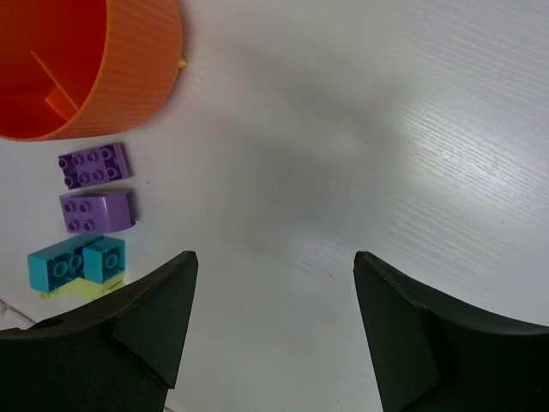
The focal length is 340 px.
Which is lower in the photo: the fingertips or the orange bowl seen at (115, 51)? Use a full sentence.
The fingertips are lower in the photo.
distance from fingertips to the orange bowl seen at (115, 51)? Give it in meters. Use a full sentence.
The straight-line distance between the gripper tips and the orange bowl seen at (115, 51) is 0.140 metres.
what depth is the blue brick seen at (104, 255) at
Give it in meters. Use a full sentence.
Along the camera's viewing axis, the blue brick seen at (104, 255) is 0.303 metres out.
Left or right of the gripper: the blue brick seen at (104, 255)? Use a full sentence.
In this image, the blue brick seen at (104, 255) sits on the gripper's left.
